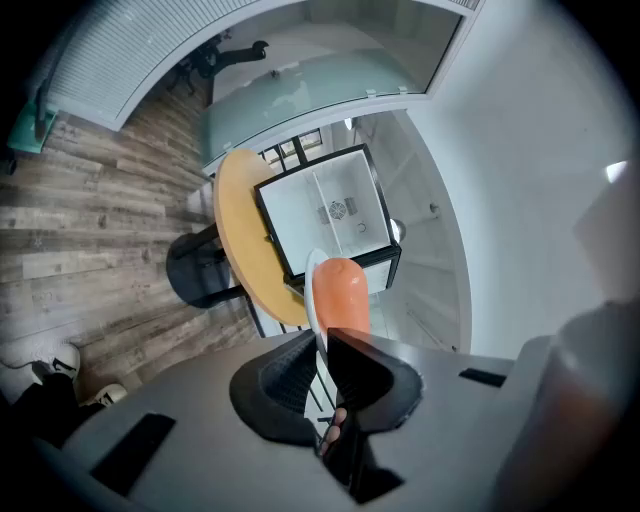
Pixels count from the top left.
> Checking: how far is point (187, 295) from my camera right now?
Approximately 78 cm.
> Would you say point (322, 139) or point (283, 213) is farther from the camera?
Point (322, 139) sits farther back.
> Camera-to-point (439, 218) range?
Approximately 251 cm.
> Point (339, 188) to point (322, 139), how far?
approx 446 cm
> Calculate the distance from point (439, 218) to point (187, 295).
They're about 379 cm apart.
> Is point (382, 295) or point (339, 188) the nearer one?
Should be point (339, 188).
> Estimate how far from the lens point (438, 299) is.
About 336 cm from the camera.
